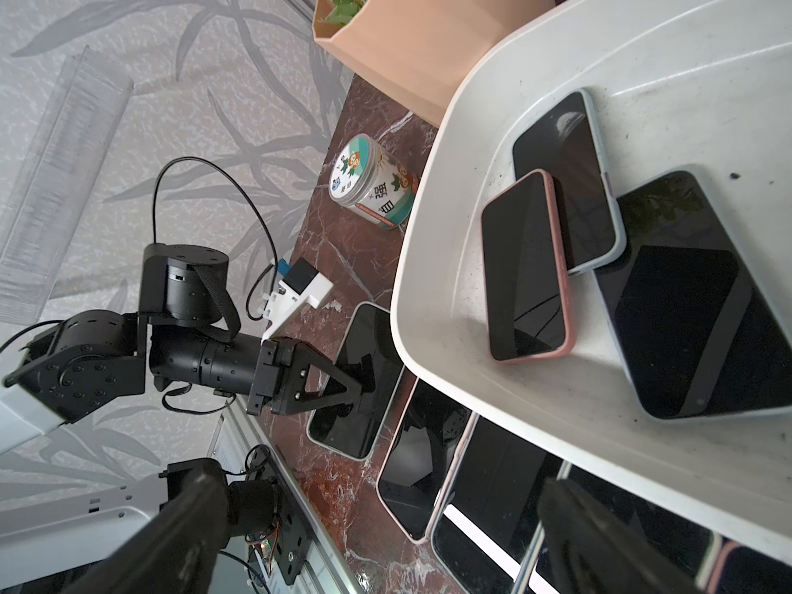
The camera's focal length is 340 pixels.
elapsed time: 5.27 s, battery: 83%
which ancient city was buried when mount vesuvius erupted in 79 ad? pompeii
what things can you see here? phones, a white tray, black and white robot arms, a small round tub, a peach-coloured container, cables
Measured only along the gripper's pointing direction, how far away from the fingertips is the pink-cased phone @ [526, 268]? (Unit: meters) 0.195 m
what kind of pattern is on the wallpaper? grey leaf shapes
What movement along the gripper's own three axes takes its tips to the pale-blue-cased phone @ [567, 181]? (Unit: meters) 0.146 m right / 0.048 m up / 0.218 m forward
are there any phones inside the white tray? yes, there are
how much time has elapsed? 5.27 seconds have elapsed.
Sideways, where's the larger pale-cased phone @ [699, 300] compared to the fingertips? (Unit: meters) 0.188 m right
